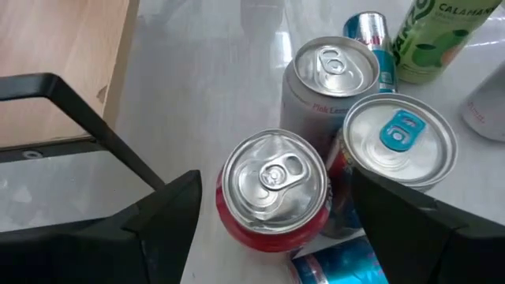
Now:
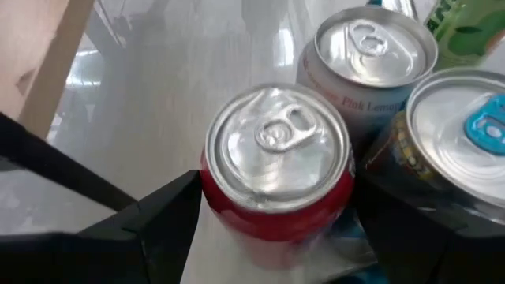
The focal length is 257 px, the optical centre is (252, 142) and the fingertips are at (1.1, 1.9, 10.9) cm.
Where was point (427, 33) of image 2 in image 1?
[374, 57]
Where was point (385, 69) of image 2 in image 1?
[343, 83]
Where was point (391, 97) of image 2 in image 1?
[347, 103]
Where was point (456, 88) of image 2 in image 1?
[380, 106]
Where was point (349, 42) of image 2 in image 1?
[318, 63]
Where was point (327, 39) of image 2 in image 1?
[303, 61]
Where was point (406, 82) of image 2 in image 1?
[357, 92]
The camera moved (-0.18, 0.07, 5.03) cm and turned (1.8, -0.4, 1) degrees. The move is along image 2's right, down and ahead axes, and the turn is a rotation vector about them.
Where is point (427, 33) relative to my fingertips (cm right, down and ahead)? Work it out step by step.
Match in image 1: (374, 57)
Lens distortion: small
Without the rotation = (374, 57) rotated by (-1.8, 0.4, -1) degrees = (374, 63)
Disparity in x = 374 - 427 = -53 px
Pixels from centre = 374 - 252 = 122 px
Depth = (focal length * move right - pixels from centre * move ahead) / disparity = (257 * (-0.18) - 122 * 5.03) / (-53) = (-46.26 - 613.66) / (-53) = -659.92 / (-53) = 12.5 cm
Right of the camera = (x - centre x) * depth / focal length = (427 - 252) * 12.5 / 257 = 8.5 cm
Down from the camera = (y - centre y) * depth / focal length = (33 - 142) * 12.5 / 257 = -5.3 cm
Offset = (right, down, depth) - fingertips = (8.5, -5.3, 12.5) - (1.1, 1.9, 10.9) = (7.4, -7.2, 1.6) cm
Is that point where the fingertips would close? no
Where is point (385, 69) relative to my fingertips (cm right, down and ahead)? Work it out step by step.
Match in image 1: (343, 83)
Lens distortion: small
Without the rotation = (343, 83) rotated by (-1.8, 0.4, -1) degrees = (343, 90)
Disparity in x = 343 - 385 = -42 px
Pixels from centre = 343 - 252 = 91 px
Depth = (focal length * move right - pixels from centre * move ahead) / disparity = (257 * (-0.18) - 91 * 5.03) / (-42) = (-46.26 - 457.73) / (-42) = -503.99 / (-42) = 12.0 cm
Right of the camera = (x - centre x) * depth / focal length = (385 - 252) * 12.0 / 257 = 6.2 cm
Down from the camera = (y - centre y) * depth / focal length = (69 - 142) * 12.0 / 257 = -3.4 cm
Offset = (right, down, depth) - fingertips = (6.2, -3.4, 12.0) - (1.1, 1.9, 10.9) = (5.1, -5.3, 1.1) cm
Is that point where the fingertips would close? no
